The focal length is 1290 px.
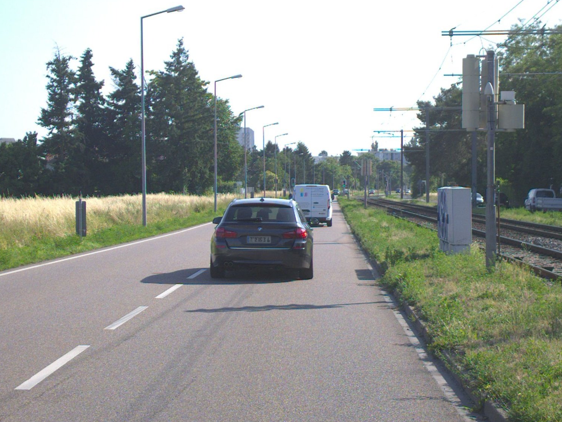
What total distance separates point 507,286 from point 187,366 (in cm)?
712

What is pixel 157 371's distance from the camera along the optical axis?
11.4 meters

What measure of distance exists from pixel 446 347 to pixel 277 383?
2167 millimetres

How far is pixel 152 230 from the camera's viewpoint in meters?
47.0

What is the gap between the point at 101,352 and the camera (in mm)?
12693

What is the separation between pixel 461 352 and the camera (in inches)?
469

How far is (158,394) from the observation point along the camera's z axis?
10080 mm

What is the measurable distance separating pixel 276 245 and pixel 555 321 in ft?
32.1

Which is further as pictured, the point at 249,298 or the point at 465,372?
the point at 249,298

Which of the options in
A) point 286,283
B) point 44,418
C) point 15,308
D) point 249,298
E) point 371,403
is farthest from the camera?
point 286,283

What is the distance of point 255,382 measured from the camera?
10834 millimetres

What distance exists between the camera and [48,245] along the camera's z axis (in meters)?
33.7

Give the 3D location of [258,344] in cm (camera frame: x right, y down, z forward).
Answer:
(-23, 138, 1351)

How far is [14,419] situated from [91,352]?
3774mm

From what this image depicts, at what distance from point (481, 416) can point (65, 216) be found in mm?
33212

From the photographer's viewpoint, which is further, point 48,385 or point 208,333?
point 208,333

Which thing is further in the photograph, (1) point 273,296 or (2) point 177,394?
(1) point 273,296

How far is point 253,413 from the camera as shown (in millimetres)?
9239

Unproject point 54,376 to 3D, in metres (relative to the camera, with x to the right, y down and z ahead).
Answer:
(-1.94, 1.41, 11.07)

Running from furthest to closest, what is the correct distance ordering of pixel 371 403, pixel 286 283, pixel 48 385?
pixel 286 283 → pixel 48 385 → pixel 371 403

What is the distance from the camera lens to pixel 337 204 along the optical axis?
5987cm

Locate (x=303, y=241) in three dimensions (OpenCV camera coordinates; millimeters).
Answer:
(387, 512, 21944)

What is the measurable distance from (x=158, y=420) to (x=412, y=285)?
11.2m
